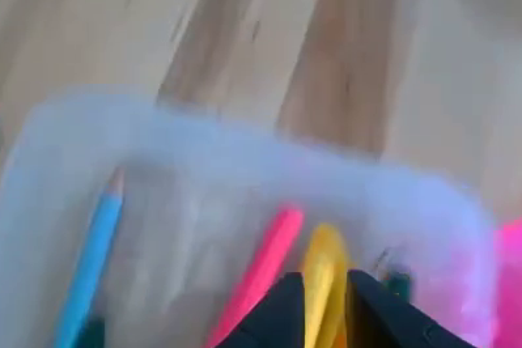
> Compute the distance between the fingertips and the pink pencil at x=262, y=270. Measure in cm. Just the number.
3.0
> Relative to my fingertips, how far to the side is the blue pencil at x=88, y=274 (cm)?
6.8 to the left
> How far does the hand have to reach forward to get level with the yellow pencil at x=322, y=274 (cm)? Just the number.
2.4
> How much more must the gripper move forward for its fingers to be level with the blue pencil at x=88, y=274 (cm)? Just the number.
1.9
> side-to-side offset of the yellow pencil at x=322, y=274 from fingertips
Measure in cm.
0.4 to the right
